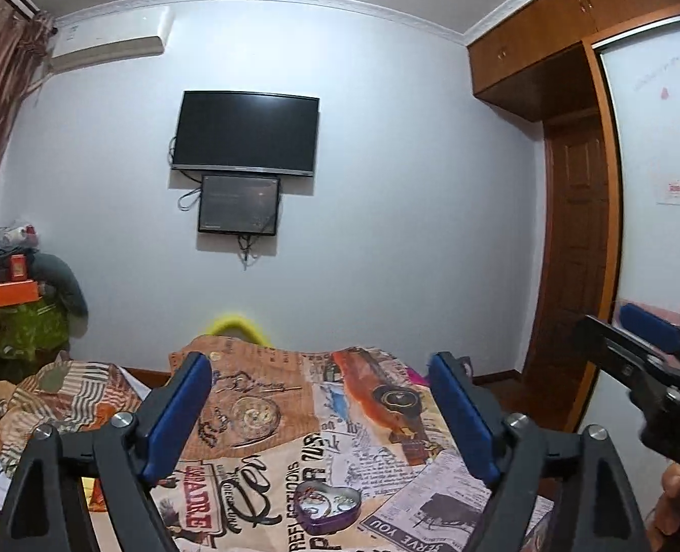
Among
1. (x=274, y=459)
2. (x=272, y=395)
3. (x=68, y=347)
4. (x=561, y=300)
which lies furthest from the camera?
(x=561, y=300)

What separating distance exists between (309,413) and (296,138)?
1.295 meters

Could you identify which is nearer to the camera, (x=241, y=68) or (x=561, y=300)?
(x=241, y=68)

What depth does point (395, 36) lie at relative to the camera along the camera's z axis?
156.8 cm

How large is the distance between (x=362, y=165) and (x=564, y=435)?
169.9cm

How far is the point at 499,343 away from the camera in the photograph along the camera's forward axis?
2094mm

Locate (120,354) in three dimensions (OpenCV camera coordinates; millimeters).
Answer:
(-1248, 457, 1420)

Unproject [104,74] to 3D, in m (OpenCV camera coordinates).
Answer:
(-1.391, -1.223, 1.158)

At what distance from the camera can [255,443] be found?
62.8 cm

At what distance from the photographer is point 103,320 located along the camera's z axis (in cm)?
137.1

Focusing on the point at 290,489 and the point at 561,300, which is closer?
the point at 290,489

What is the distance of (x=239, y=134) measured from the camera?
1.388 m

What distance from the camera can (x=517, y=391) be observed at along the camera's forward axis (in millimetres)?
1930

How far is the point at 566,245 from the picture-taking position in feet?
5.750

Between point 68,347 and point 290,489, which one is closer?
point 290,489

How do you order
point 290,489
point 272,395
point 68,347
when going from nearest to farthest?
1. point 290,489
2. point 272,395
3. point 68,347

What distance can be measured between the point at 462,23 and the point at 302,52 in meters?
1.163

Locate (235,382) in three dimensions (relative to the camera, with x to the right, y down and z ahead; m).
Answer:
(-0.274, 0.284, 0.758)

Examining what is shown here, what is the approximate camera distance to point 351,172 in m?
1.630

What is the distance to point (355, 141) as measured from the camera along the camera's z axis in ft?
5.285

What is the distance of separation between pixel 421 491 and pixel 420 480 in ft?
0.105

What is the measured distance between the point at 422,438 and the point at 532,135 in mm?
2366

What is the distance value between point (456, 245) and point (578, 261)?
2.979ft
